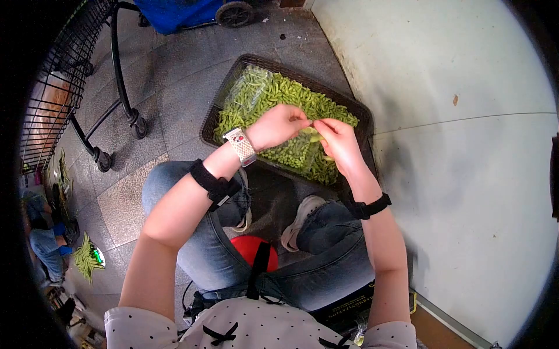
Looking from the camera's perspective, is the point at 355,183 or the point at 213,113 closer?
the point at 355,183

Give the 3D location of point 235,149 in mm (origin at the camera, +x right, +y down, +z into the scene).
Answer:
(-73, -37, 222)

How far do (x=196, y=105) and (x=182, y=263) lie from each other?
2.064 ft

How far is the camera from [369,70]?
61.4cm

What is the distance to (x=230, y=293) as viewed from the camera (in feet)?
1.170

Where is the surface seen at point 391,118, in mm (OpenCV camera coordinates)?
(409, -247, 628)

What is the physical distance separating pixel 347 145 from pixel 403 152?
19.93 inches

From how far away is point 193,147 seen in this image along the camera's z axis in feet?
2.143

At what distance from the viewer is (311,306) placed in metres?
0.401

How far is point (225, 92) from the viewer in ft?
1.949

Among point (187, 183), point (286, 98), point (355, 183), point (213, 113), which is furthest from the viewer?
point (286, 98)

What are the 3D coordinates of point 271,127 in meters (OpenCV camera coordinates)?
(-0.030, -0.072, 0.241)

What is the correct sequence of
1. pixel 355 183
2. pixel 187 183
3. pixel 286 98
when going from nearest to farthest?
pixel 187 183 → pixel 355 183 → pixel 286 98

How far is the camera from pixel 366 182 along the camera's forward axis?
276mm

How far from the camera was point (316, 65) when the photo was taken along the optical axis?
741mm

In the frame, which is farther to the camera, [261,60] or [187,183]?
[261,60]

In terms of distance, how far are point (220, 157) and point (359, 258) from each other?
1.119ft

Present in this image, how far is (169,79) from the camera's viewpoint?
602 mm

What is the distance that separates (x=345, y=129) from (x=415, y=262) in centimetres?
82.8

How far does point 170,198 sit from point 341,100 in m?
0.739

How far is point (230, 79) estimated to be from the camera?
0.577 m

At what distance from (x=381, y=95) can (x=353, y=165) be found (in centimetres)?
54.4
